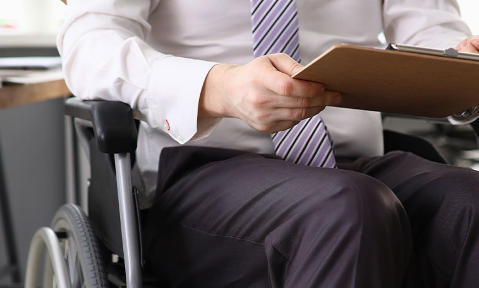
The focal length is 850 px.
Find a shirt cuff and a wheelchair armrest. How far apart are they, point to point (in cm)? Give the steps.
Shirt cuff: at (178, 98), depth ~ 106.2 cm
Wheelchair armrest: at (107, 123), depth ~ 99.8 cm
Difference across the image ~ 8.6 cm
Depth difference = 106.2 - 99.8 = 6.4 cm
Total distance = sqrt(difference across the image**2 + depth difference**2) = sqrt(8.6**2 + 6.4**2) = 10.7 cm
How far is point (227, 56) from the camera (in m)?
1.204
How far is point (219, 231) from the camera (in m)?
1.013
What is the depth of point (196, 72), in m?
1.043
